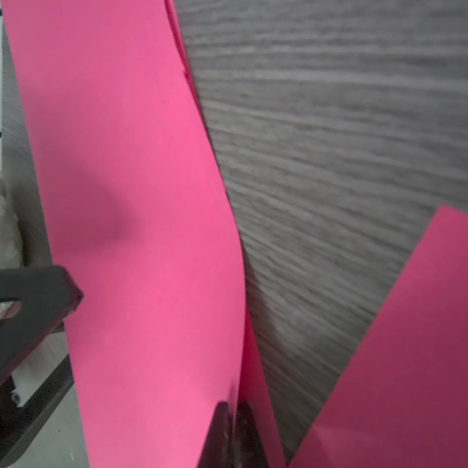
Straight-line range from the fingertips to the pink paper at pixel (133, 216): 80 millimetres.
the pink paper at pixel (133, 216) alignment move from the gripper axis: 44 millimetres left and 49 millimetres up.
